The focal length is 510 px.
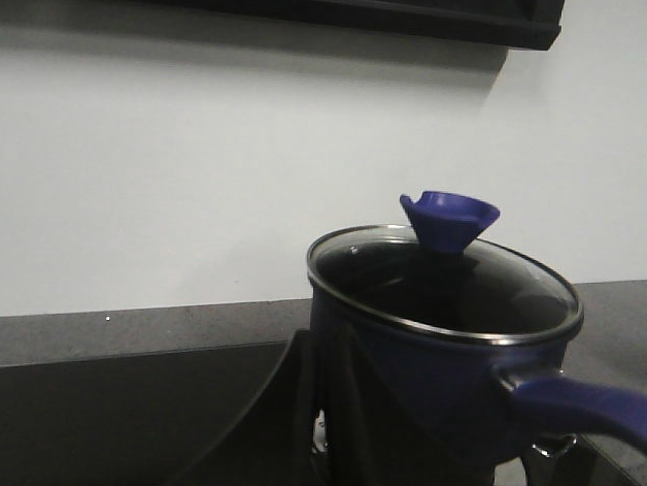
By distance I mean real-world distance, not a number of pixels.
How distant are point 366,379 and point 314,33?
1.553 feet

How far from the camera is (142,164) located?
1.626 feet

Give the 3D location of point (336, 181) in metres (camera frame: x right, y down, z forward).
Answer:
(0.014, -0.069, 0.566)

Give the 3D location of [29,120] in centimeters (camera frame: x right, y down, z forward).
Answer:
(-26.1, -10.9, 45.2)

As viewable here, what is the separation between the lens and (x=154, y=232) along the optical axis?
0.525 metres

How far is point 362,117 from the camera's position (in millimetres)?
549

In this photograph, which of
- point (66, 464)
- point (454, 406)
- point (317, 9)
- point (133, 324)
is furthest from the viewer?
point (133, 324)

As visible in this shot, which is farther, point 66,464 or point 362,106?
point 362,106

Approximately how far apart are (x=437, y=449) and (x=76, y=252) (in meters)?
0.507

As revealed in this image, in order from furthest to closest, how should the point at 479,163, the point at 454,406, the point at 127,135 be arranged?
the point at 479,163, the point at 127,135, the point at 454,406

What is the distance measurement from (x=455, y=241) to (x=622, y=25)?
49.8cm

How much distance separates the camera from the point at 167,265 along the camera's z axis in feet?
1.782

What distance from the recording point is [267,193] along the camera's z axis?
1.792 feet

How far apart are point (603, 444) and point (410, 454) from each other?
424 millimetres

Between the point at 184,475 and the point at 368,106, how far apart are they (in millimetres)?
518

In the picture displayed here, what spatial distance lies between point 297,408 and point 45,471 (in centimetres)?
34.0

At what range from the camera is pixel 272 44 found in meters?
0.494

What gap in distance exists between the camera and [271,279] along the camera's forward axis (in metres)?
0.586

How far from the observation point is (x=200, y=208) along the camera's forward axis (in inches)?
20.86

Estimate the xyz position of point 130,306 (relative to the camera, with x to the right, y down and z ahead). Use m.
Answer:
(-0.206, 0.068, 0.548)

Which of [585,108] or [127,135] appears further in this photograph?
[585,108]

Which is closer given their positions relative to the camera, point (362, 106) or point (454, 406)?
point (454, 406)

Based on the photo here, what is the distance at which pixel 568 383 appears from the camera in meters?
0.232
